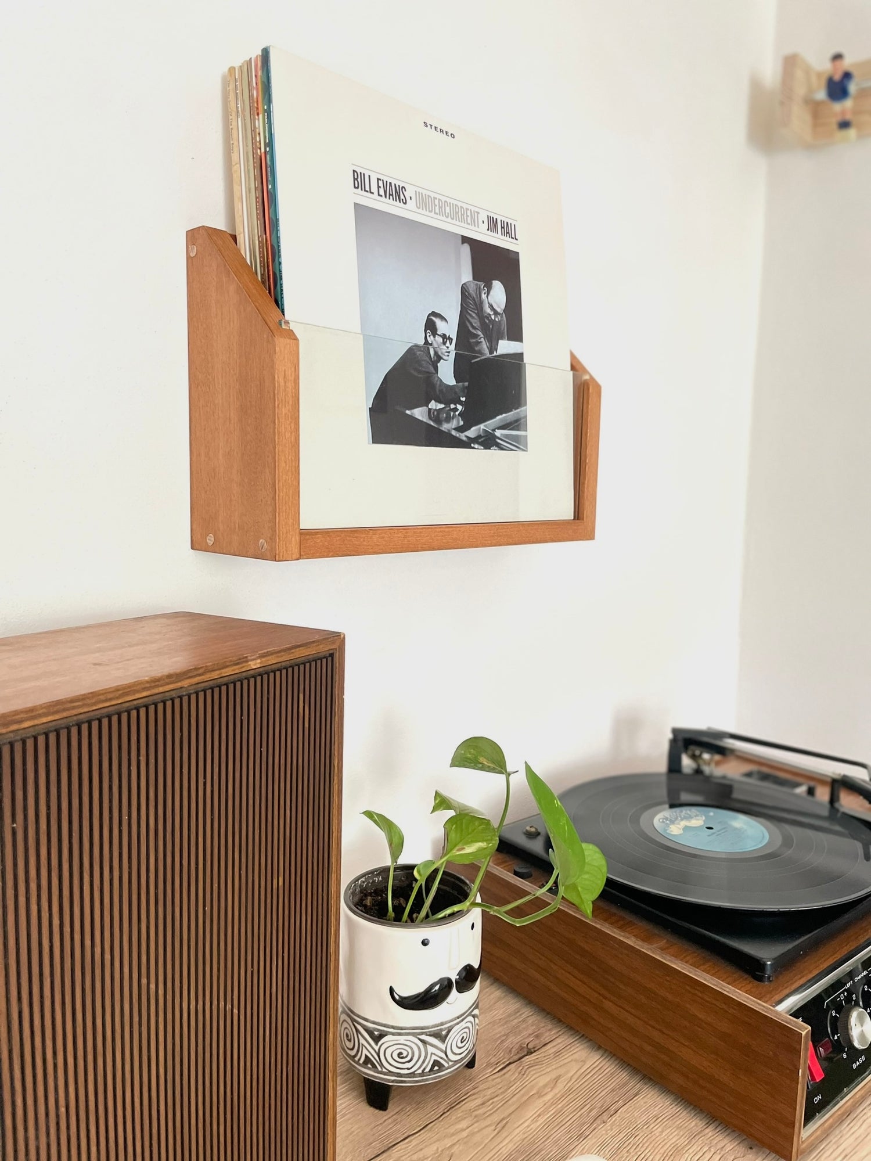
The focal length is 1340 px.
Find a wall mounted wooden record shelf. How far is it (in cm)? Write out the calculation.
Pixel: (270, 432)
Edges: (190, 376), (591, 536)
Apparent size = √((591 − 190)² + (536 − 376)²) = 432 px
Physical size ≈ 29.0 cm
Depth = focal length × physical size ÷ apparent size = 1340 × 29.0 ÷ 432 = 90.0 cm
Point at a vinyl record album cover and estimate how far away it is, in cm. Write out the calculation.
Pixel: (417, 310)
Edges: (351, 80), (476, 519)
Apparent size = √((476 − 351)² + (519 − 80)²) = 456 px
Physical size ≈ 33.8 cm
Depth = focal length × physical size ÷ apparent size = 1340 × 33.8 ÷ 456 = 99.3 cm
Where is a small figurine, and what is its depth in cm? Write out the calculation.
Pixel: (841, 90)
Edges: (836, 52), (844, 128)
Apparent size = √((844 − 836)² + (128 − 52)²) = 76 px
Physical size ≈ 7.6 cm
Depth = focal length × physical size ÷ apparent size = 1340 × 7.6 ÷ 76 = 134.0 cm
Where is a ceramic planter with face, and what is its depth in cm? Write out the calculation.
Pixel: (406, 989)
Edges: (385, 1106), (409, 866)
Apparent size = √((409 − 385)² + (1106 − 866)²) = 241 px
Physical size ≈ 17.0 cm
Depth = focal length × physical size ÷ apparent size = 1340 × 17.0 ÷ 241 = 94.5 cm
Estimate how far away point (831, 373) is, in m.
1.42
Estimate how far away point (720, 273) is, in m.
1.43
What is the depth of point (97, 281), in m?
0.88
